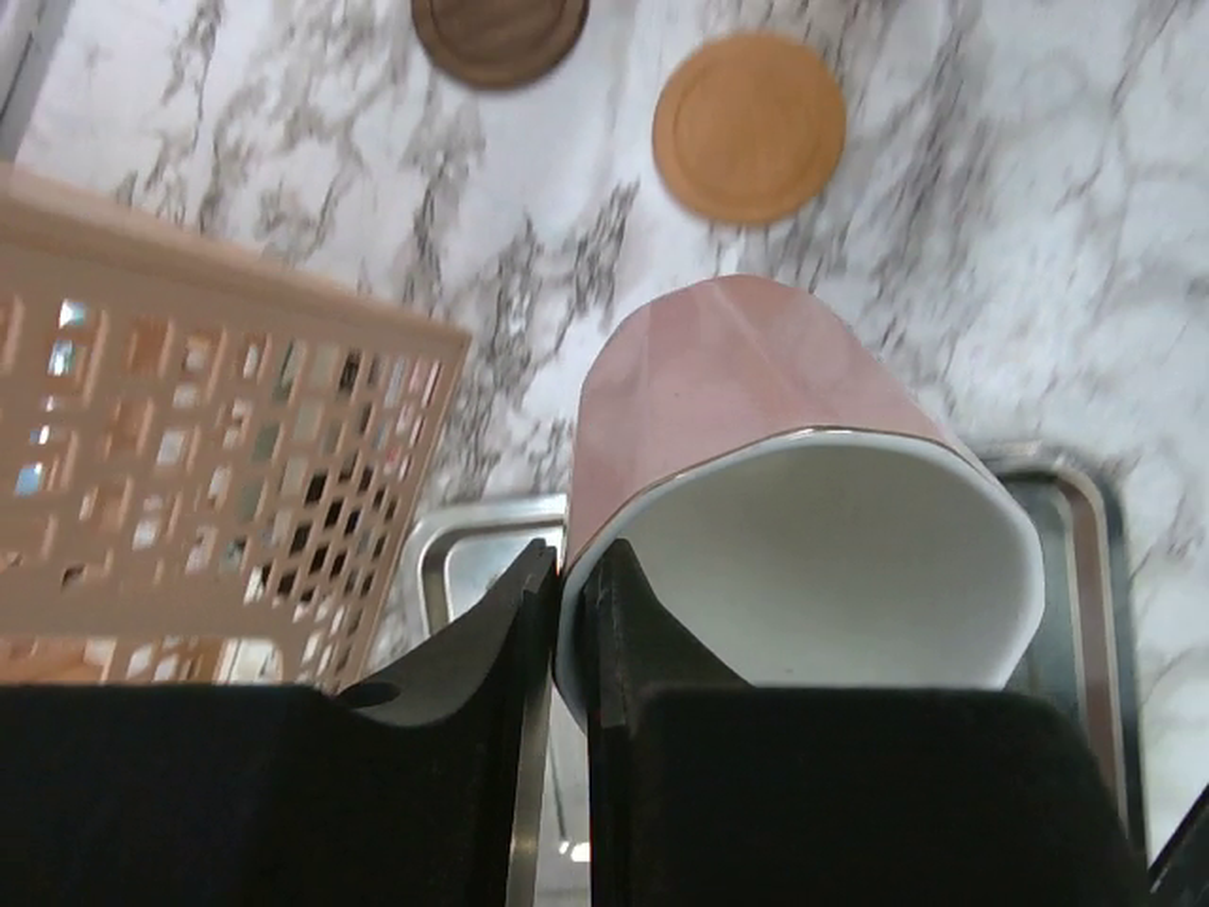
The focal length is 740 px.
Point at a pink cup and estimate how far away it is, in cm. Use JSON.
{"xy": [803, 518], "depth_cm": 16.9}
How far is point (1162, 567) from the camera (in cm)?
34.2
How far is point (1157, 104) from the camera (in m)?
0.328
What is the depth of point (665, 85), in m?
0.358
